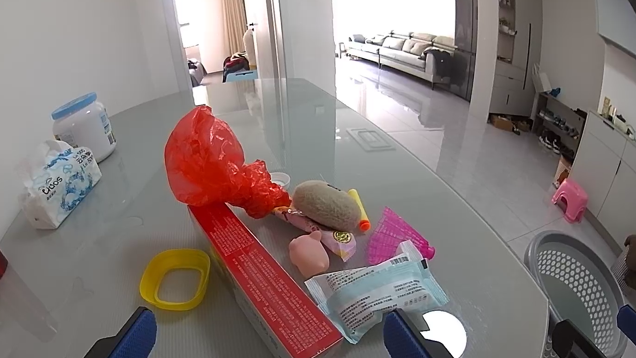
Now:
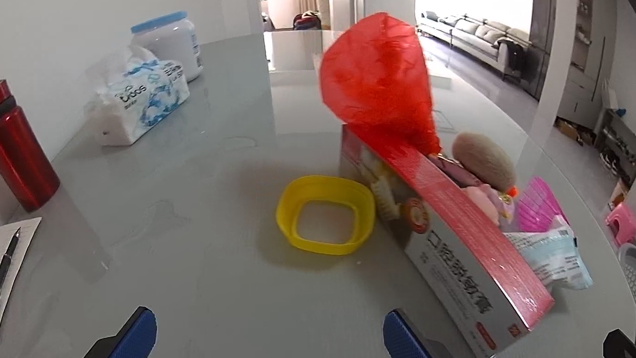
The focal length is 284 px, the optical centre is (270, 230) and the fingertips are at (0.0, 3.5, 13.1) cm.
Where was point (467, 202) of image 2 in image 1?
[266, 260]
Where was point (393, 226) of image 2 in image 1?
[226, 282]
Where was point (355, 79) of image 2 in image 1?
[183, 171]
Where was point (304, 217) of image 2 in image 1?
[165, 283]
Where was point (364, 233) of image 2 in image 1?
[202, 291]
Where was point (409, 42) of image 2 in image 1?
[213, 134]
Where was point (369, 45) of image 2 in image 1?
[186, 142]
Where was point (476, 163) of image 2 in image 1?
[309, 212]
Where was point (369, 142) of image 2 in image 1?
[199, 219]
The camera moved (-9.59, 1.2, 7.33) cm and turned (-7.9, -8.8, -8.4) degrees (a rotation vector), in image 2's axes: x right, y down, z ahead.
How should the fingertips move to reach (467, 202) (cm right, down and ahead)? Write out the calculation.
Same point in image 1: (266, 260)
Lens distortion: too large to triangulate
Depth by eye ≈ 14.8 cm
Right of the camera ≈ 12.5 cm
Down from the camera ≈ -1.8 cm
Offset = (right, down, depth) − fingertips = (12.5, -1.8, 14.8) − (0.0, 3.5, 13.1) = (12.5, -5.3, 1.7) cm
Would the fingertips close on that exact spot? no
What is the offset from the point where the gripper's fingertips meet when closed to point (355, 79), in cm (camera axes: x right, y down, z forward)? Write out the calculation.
Same point in image 1: (183, 171)
Lens distortion: too large to triangulate
Depth by eye ≈ 18.0 cm
Right of the camera ≈ 6.2 cm
Down from the camera ≈ -11.0 cm
Offset = (right, down, depth) − fingertips = (6.2, -11.0, 18.0) − (0.0, 3.5, 13.1) = (6.2, -14.5, 4.9) cm
Would the fingertips close on that exact spot? no
